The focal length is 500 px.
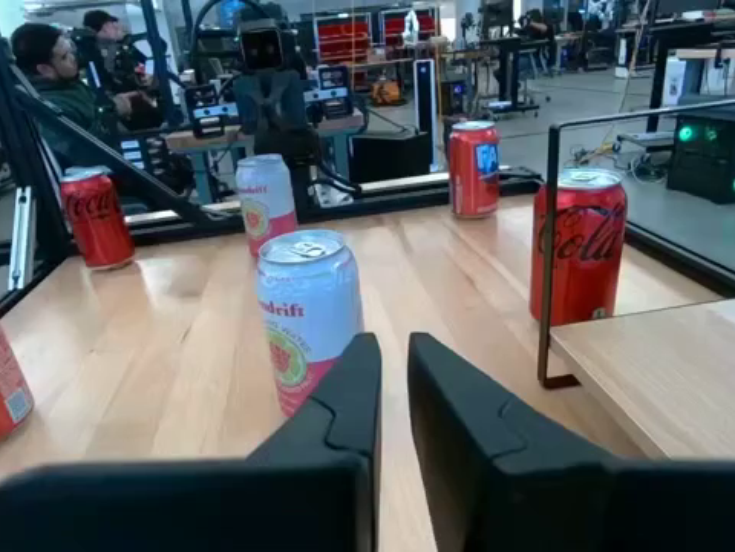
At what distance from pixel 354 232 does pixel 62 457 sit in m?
0.45

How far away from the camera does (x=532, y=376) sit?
36.6 cm

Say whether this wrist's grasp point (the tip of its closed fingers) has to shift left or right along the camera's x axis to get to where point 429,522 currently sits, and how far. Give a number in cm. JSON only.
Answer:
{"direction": "right", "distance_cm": 2.8}

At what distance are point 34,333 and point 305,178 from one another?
39.7 cm

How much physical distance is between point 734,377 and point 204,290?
46.9 cm

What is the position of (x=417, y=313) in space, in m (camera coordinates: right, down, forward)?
(0.045, 0.035, 0.462)

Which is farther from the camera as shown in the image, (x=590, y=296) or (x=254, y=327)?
(x=254, y=327)

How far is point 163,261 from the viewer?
0.64 metres

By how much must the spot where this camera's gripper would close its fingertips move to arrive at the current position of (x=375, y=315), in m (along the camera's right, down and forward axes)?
(0.003, 0.018, 0.356)

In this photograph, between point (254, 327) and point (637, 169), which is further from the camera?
point (637, 169)

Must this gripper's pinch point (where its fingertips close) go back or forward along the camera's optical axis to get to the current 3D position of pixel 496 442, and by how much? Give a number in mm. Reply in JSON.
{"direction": "back", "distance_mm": 47}

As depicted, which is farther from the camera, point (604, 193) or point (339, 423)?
point (604, 193)

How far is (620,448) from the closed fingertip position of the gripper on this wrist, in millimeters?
253

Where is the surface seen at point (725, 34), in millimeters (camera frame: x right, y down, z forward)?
(2292, -1550, 3276)

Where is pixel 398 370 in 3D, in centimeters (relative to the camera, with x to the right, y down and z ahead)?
(2.4, 7.3, 38.5)

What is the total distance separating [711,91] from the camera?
3521 mm

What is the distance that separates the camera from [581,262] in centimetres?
37.3

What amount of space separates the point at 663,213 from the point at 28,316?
3.19m

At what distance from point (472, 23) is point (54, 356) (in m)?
4.87

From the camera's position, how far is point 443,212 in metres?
0.73

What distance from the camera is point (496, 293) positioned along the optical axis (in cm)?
48.7

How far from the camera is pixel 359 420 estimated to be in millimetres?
67

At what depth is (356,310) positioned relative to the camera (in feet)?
0.94

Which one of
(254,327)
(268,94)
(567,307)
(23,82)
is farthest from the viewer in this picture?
(23,82)

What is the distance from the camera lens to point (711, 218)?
2.79 metres

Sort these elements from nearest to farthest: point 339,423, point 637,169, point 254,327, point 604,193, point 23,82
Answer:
point 339,423 → point 604,193 → point 254,327 → point 23,82 → point 637,169

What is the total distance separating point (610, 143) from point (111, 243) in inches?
168.13
